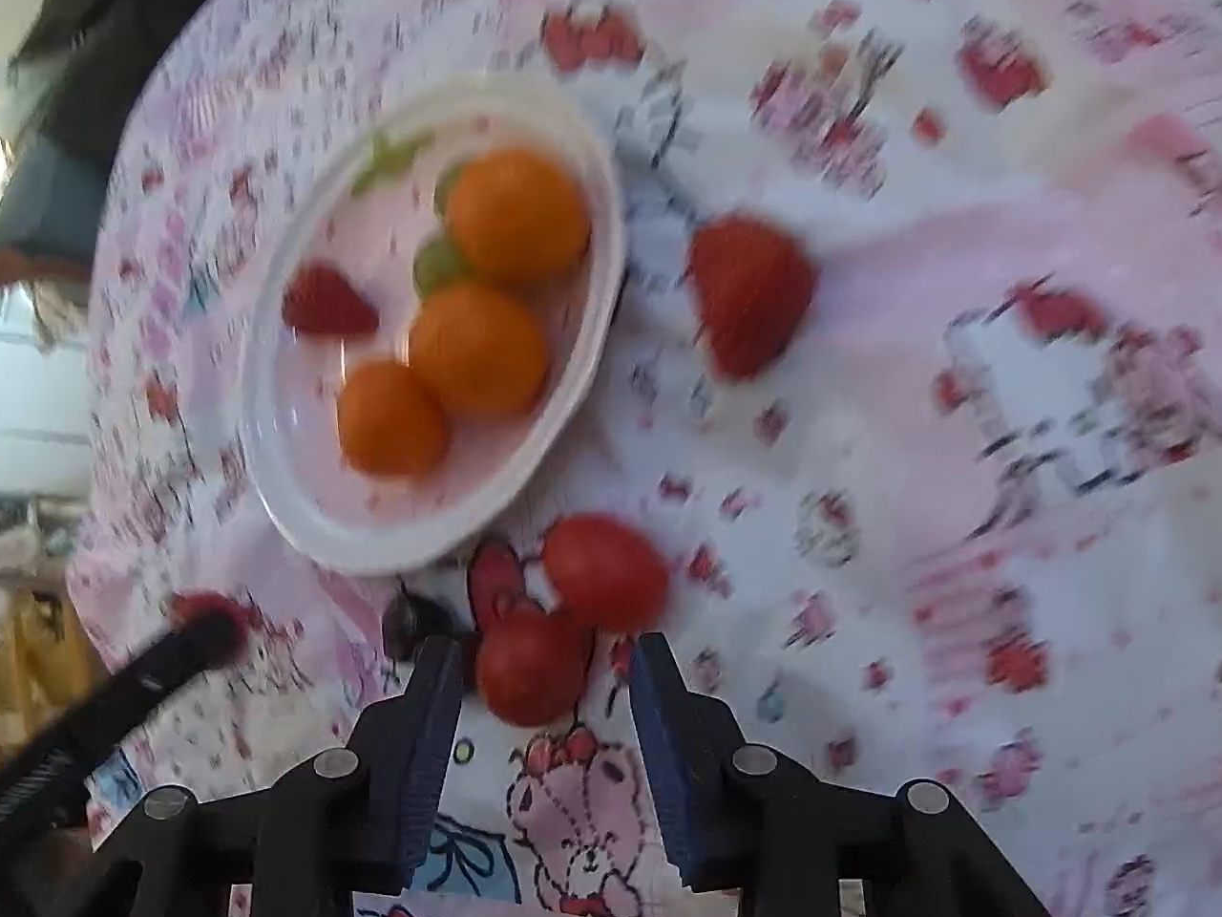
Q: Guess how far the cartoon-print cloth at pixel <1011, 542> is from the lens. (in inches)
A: 3.6 inches
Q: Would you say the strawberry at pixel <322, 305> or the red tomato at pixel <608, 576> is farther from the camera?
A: The strawberry
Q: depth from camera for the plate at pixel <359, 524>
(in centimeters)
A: 21.3 centimeters
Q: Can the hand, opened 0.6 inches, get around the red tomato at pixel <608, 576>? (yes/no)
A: No
